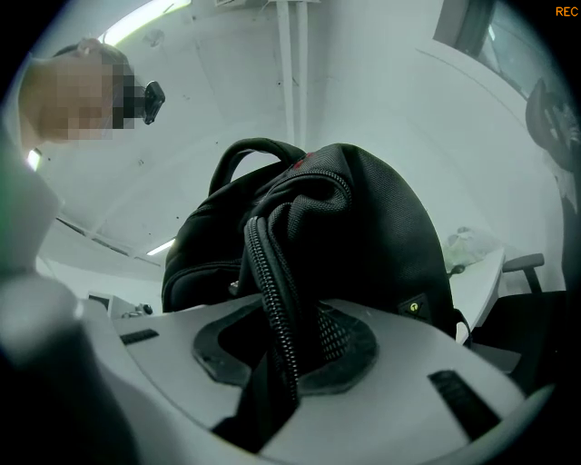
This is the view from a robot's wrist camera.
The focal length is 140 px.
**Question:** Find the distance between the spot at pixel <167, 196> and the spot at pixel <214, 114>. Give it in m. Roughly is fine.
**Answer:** 1.9 m

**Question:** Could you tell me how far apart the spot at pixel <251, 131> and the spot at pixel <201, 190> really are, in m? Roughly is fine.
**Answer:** 1.5 m

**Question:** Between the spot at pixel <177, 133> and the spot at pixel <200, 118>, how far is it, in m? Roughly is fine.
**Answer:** 0.4 m

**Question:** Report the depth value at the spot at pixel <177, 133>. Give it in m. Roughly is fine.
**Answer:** 1.4 m

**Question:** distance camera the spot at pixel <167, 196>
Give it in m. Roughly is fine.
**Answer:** 2.2 m

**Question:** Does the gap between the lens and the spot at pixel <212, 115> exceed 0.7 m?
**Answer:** Yep

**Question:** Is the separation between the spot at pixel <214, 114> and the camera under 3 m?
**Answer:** Yep

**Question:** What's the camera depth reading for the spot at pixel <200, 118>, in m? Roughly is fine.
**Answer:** 1.4 m

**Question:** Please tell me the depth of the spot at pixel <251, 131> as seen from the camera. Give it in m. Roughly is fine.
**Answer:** 1.9 m

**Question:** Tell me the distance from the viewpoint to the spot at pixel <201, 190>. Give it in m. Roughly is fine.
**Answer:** 2.5 m

